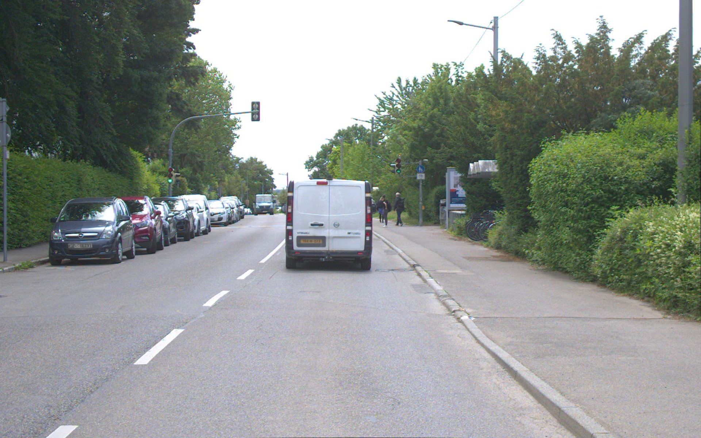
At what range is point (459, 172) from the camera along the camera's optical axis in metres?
59.6

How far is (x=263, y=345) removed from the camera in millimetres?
13079

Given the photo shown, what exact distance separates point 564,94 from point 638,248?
11277 mm

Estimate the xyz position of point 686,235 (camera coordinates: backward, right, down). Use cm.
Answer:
(-1708, 462, 28)

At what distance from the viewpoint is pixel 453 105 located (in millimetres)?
68280

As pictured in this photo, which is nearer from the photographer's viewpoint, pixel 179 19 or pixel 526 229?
pixel 526 229

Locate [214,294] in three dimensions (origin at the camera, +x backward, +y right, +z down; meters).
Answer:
(-19.70, -2.10, 1.25)

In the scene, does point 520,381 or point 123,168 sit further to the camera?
point 123,168

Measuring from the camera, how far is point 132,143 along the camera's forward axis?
5373 cm

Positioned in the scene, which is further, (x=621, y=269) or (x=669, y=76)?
(x=669, y=76)

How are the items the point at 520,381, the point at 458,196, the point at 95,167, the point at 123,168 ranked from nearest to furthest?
1. the point at 520,381
2. the point at 95,167
3. the point at 123,168
4. the point at 458,196

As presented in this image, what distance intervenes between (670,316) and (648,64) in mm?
15540

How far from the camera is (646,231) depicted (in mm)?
19116

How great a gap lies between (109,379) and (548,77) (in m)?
22.3

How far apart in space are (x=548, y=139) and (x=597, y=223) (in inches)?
309

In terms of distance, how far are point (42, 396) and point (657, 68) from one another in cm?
2375

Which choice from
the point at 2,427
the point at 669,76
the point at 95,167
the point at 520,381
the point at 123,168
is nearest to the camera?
the point at 2,427

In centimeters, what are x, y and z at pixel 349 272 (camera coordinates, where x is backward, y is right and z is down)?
(-2644, 4, 121)

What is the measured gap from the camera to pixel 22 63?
44.1m

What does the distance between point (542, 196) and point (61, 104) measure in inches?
881

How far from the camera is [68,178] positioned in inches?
1591

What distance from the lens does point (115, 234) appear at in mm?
29575

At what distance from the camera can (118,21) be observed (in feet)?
142
